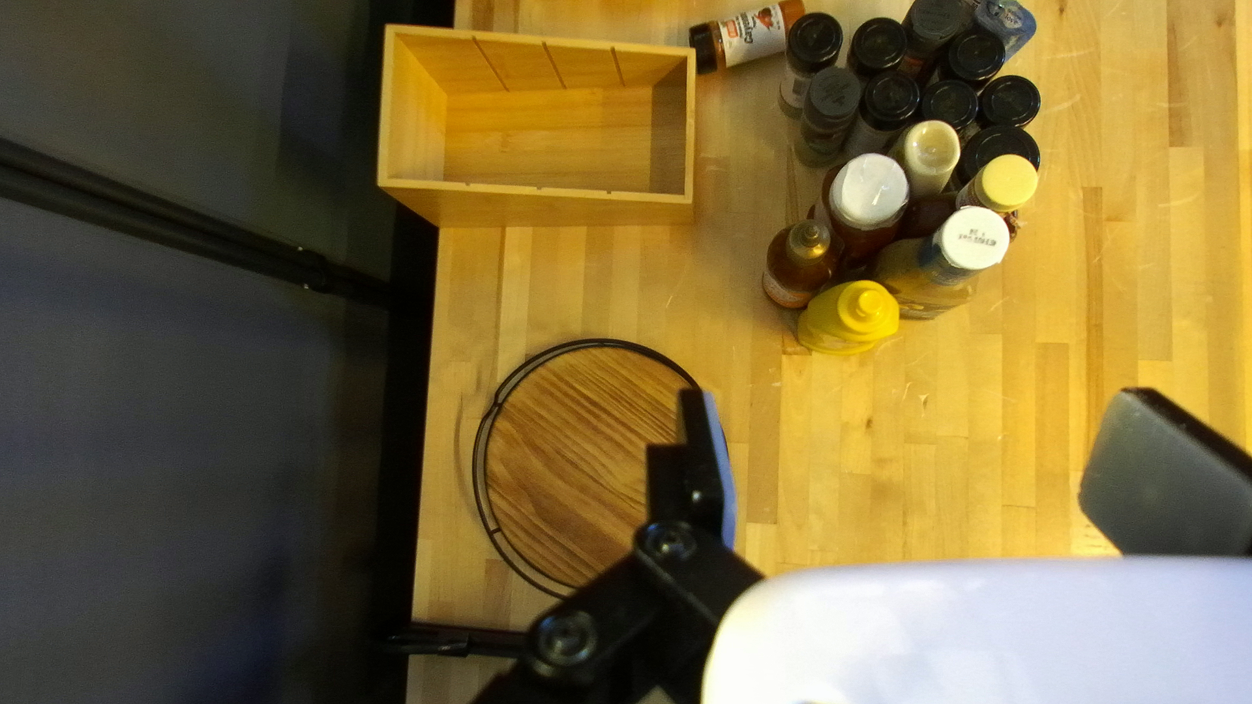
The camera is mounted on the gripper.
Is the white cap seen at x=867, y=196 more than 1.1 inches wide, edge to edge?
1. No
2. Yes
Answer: 2.
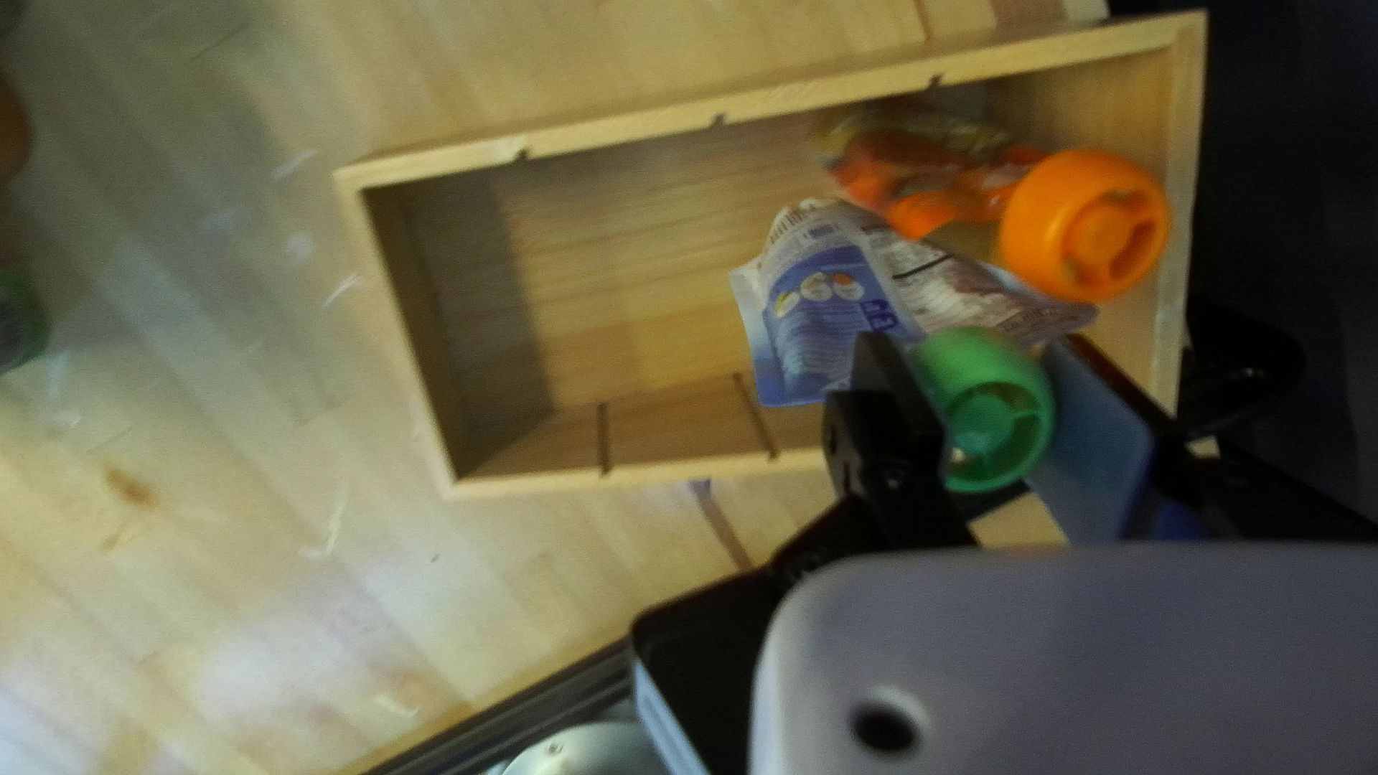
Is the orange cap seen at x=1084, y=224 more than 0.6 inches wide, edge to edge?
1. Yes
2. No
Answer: 1.
